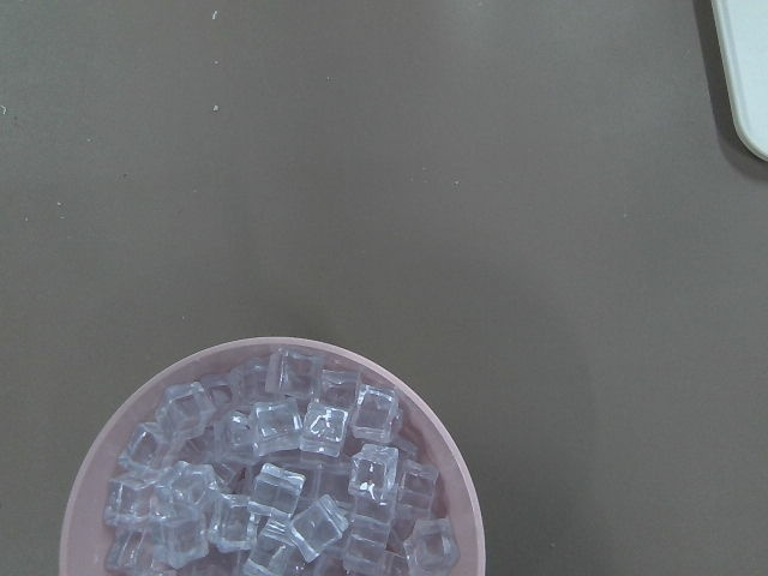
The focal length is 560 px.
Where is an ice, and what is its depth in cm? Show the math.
Position in the image: (375, 413)
Edges: (354, 409), (394, 418)
Apparent size = √((394 - 354)² + (418 - 409)²) = 41 px
Real size ≈ 2.1 cm
Depth = focal length × real size / apparent size = 560 × 2.1 / 41 = 28.7 cm
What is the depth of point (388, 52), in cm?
39.4
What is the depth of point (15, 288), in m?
0.379
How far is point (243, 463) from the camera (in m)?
0.295
